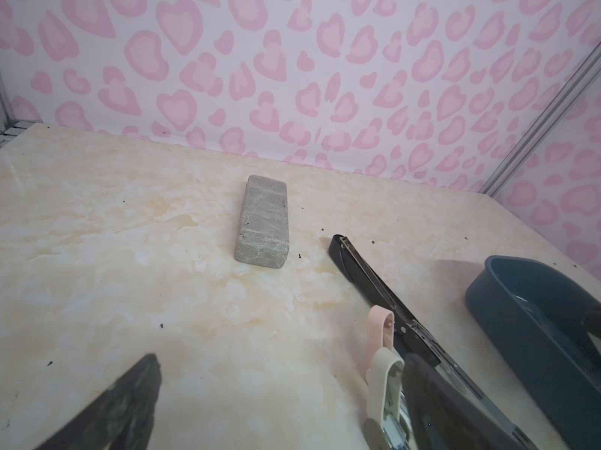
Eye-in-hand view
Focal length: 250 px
What's the horizontal offset of the grey speckled block at [263, 222] from the tool tip in this view?
Answer: left by 0.6 inches
Along the gripper's forward direction, how far do the fingertips have left to the grey speckled block at [263, 222]?
A. 5.3 inches
B. 9.5 inches
Answer: B.
